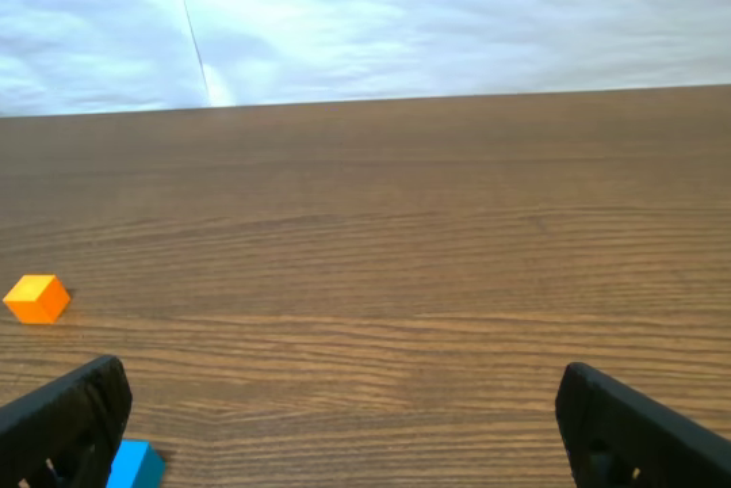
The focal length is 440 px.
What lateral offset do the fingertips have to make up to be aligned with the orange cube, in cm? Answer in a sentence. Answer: Compared with the fingertips, the orange cube sits off to the side by 22.5 centimetres left.
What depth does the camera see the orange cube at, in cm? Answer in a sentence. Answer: The orange cube lies at roughly 32.1 centimetres from the camera.
